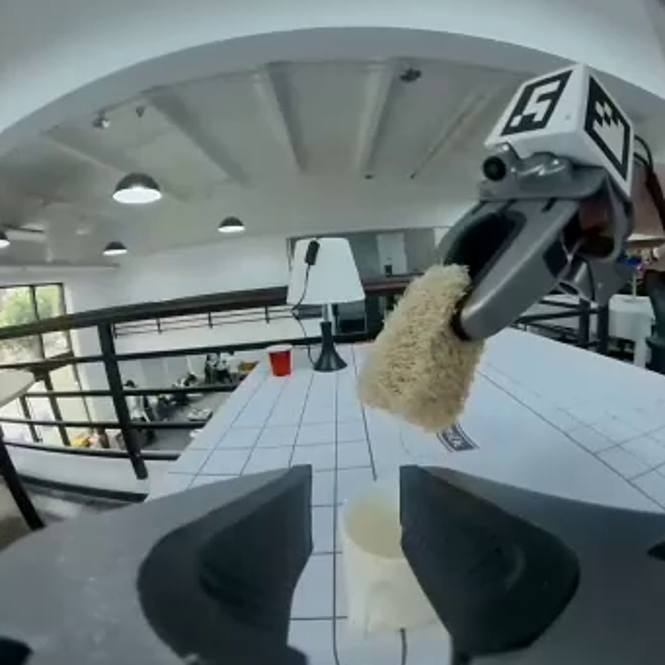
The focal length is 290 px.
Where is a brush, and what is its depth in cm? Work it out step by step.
Position in the image: (418, 375)
Edges: (400, 416), (464, 267)
Span in pixels = sqrt((464 - 400)^2 + (416 - 267)^2) = 162 px
Real span ≈ 9.1 cm
Depth = focal length * real span / span in pixels = 290 * 9.1 / 162 = 16.3 cm
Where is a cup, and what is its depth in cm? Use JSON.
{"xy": [279, 357], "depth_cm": 78.9}
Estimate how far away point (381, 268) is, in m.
7.05
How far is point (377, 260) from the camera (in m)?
7.00
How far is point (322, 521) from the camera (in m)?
0.29
